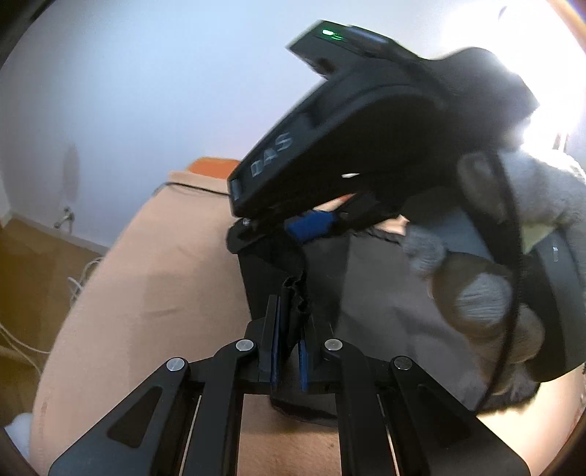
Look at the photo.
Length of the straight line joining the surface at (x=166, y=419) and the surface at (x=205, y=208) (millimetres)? 228 mm
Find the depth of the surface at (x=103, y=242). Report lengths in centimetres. 49.8 cm
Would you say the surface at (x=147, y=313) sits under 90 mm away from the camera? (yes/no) no
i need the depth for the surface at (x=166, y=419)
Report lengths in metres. 0.039 m
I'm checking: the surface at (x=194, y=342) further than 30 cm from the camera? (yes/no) no
